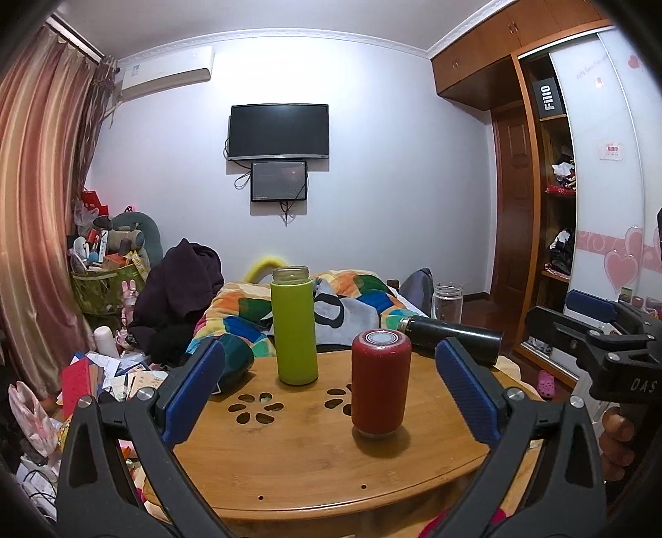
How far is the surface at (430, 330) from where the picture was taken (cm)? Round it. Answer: 45
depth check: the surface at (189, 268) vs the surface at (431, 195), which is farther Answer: surface at (431, 195)
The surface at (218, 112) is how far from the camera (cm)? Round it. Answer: 156
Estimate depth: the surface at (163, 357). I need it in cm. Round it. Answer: 67
